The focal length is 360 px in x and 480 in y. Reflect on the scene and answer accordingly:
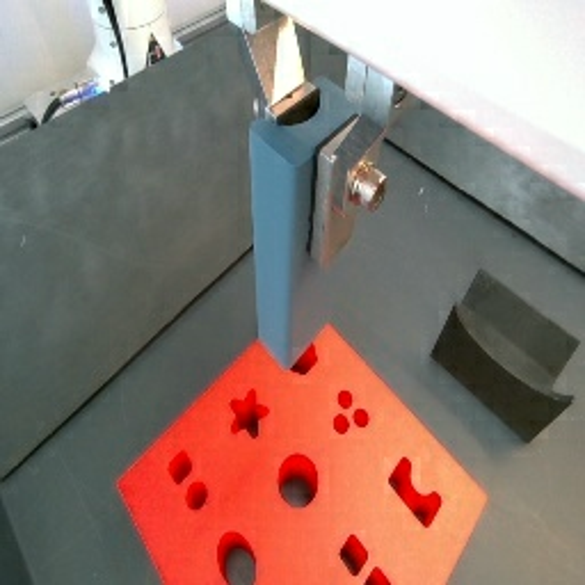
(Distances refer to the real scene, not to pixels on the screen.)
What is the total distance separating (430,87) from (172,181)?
1.346 ft

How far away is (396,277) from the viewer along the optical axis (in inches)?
19.11

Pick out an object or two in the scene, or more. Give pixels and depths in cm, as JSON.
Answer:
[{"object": "red board", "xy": [309, 469], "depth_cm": 33.2}]

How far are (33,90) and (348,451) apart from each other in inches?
27.22

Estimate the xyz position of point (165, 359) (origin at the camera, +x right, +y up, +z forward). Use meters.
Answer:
(-0.142, -0.058, 0.423)

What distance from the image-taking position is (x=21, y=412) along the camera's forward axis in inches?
14.02

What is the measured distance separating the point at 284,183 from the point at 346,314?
34.6 centimetres

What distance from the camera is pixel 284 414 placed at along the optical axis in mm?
340

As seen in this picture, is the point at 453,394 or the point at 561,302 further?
the point at 561,302

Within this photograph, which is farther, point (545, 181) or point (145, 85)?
point (545, 181)

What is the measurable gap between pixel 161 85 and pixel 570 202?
0.548 metres

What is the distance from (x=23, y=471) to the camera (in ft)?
1.186

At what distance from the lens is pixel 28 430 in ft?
1.180

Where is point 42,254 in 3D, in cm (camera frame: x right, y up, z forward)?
(-25.0, 3.1, 36.4)

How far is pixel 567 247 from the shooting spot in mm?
490

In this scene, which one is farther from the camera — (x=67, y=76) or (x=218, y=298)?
(x=67, y=76)

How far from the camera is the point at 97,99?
0.397 m

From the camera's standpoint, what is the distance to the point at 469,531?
29.3 cm
